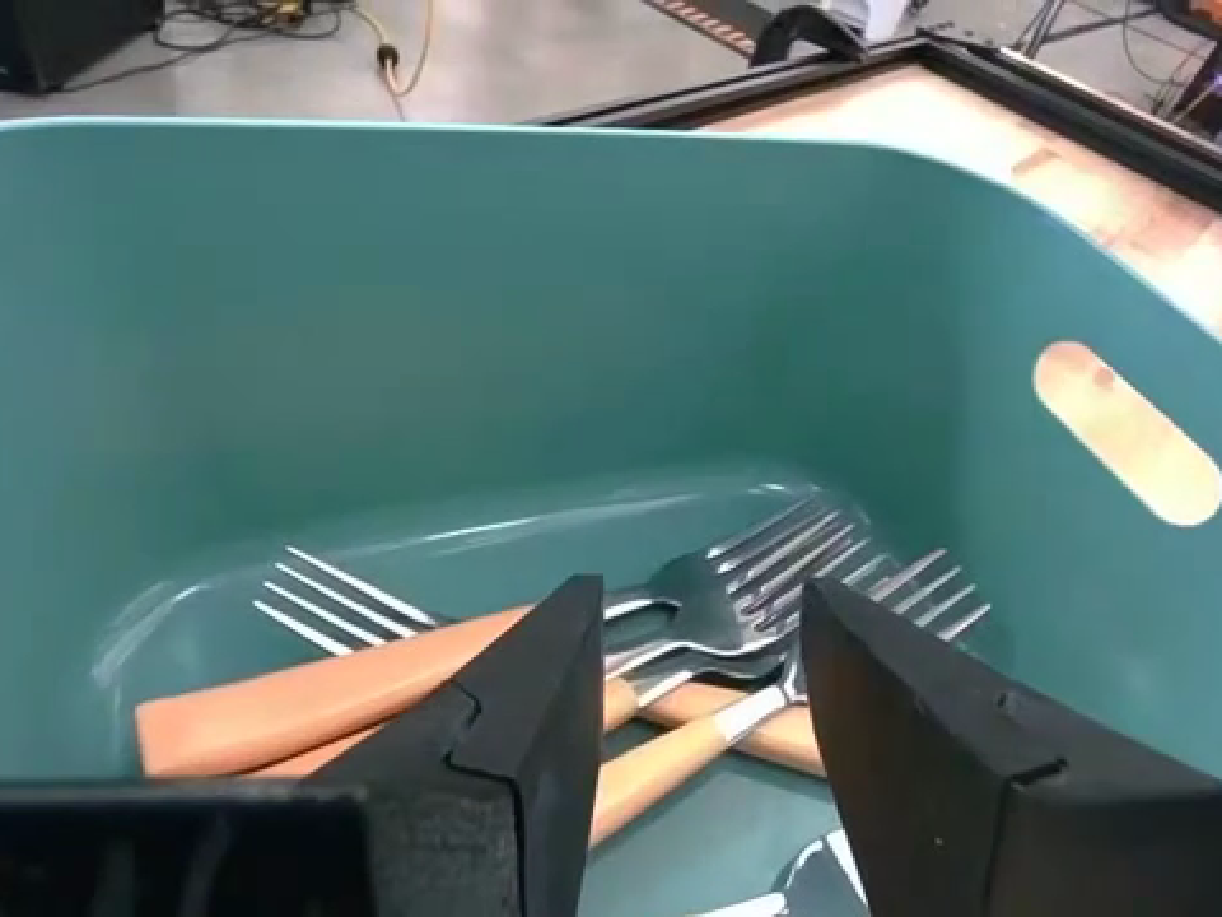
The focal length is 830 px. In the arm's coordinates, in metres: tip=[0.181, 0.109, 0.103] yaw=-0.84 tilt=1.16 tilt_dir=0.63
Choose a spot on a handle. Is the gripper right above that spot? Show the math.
Handle: at (220, 729)
Where the gripper would land: (565, 913)
Gap right in the picture ≈ -0.086 m
Gap up in the picture ≈ 0.031 m
Picture right, in the arm's axes = (cos(yaw), sin(yaw)) = (cos(-0.84), sin(-0.84)) = (0.667, -0.745)
Picture up, in the arm's axes = (-sin(yaw), cos(yaw)) = (0.745, 0.667)
Move = gap right × picture right + gap up × picture up = -0.086 × (0.667, -0.745) + 0.031 × (0.745, 0.667) = (-0.034, 0.085) m
Target = tip + move = (0.181, 0.109) + (-0.034, 0.085) = (0.147, 0.194) m
Distance to move = √((-0.034)² + 0.085²) = 0.092 m
Lined up (within 0.02 m)? 0.092 ≥ 0.02, so no
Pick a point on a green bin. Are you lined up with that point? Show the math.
Green bin: at (474, 357)
Where the gripper would land: (565, 913)
Gap right in the picture ≈ -0.044 m
Gap up in the picture ≈ 0.140 m
Picture right, in the arm's axes = (cos(yaw), sin(yaw)) = (cos(-0.84), sin(-0.84)) = (0.667, -0.745)
Picture up, in the arm's axes = (-sin(yaw), cos(yaw)) = (0.745, 0.667)
Move = gap right × picture right + gap up × picture up = -0.044 × (0.667, -0.745) + 0.140 × (0.745, 0.667) = (0.075, 0.126) m
Target = tip + move = (0.181, 0.109) + (0.075, 0.126) = (0.256, 0.235) m
Distance to move = √(0.075² + 0.126²) = 0.147 m
Lined up (within 0.02 m)? 0.147 ≥ 0.02, so no
